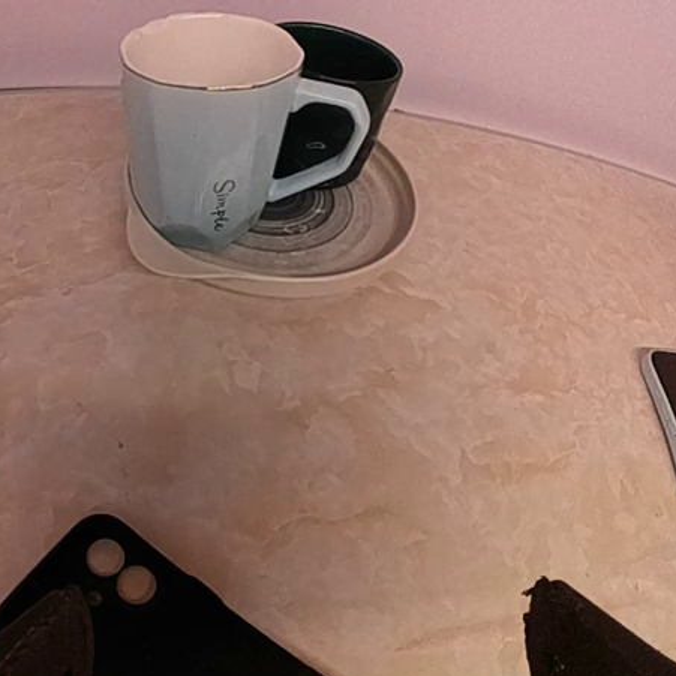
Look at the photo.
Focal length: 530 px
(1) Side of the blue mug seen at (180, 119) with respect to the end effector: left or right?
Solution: Left
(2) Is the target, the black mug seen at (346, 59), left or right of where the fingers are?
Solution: Right
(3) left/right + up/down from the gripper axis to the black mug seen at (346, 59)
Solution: 32 mm to the right, 130 mm up
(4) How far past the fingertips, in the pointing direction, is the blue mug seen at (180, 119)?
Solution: Roughly 158 mm
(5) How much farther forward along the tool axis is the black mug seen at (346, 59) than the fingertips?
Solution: Roughly 305 mm
